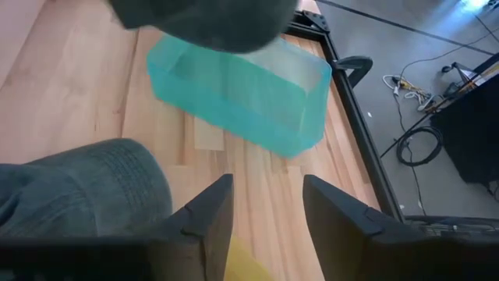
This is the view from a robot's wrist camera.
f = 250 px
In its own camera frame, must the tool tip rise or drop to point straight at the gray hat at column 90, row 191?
Down

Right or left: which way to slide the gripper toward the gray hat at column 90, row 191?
Left

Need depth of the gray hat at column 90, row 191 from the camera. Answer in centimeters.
23.5cm

